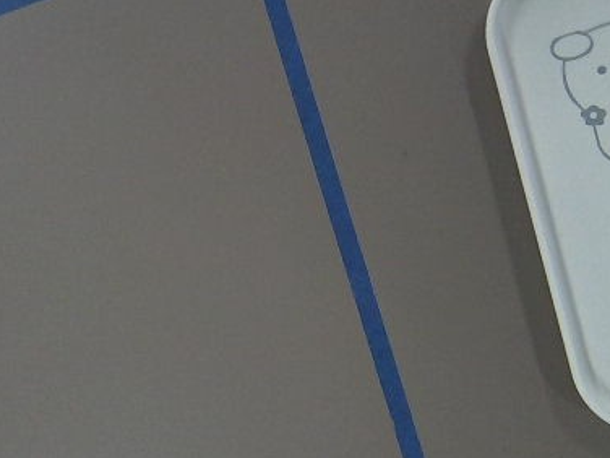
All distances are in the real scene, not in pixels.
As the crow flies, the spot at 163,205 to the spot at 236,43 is 8.6 cm.
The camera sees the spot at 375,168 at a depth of 36.2 cm.
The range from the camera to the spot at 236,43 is 36.5 cm.
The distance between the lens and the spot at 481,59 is 36.0 cm.
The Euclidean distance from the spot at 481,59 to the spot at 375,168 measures 6.9 cm.
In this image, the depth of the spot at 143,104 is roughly 36.8 cm.
